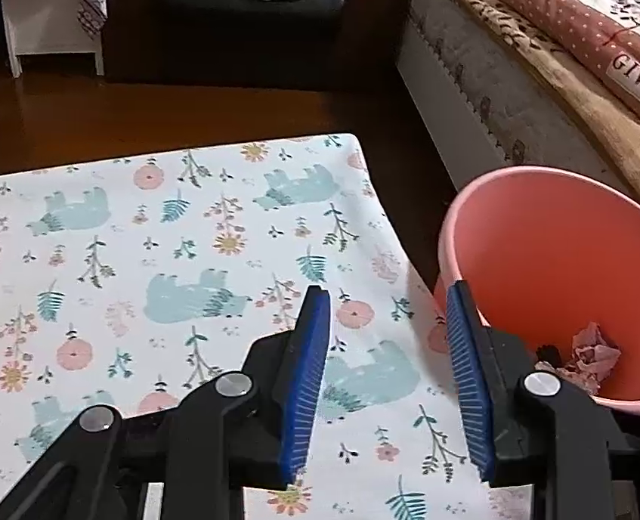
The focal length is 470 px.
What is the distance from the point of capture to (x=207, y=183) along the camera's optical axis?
34.4cm

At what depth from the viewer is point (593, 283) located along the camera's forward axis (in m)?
0.379

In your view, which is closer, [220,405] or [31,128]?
[220,405]

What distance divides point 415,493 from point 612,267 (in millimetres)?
282

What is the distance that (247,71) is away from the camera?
129.4 centimetres

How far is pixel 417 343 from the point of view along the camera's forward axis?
270 mm

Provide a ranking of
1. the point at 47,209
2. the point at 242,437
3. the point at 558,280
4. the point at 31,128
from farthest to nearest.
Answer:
the point at 31,128 > the point at 558,280 > the point at 47,209 > the point at 242,437

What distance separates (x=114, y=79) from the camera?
1.311 m

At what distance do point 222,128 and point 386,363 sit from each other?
1083 millimetres

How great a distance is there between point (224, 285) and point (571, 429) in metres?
0.247

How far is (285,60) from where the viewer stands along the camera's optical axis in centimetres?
127.4

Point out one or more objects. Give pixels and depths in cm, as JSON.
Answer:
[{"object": "floral tablecloth", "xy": [8, 285], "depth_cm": 26.3}, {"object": "crumpled wrapper", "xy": [594, 353], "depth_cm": 36.0}]

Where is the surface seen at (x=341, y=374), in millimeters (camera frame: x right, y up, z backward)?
(11, -65, -259)

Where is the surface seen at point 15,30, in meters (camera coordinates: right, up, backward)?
(-1.062, 0.689, -1.175)

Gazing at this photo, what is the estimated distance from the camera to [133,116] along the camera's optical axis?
1219 mm

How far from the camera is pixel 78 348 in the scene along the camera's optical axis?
0.809ft

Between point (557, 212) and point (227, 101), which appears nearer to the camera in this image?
point (557, 212)

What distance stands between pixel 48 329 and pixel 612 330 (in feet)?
1.487
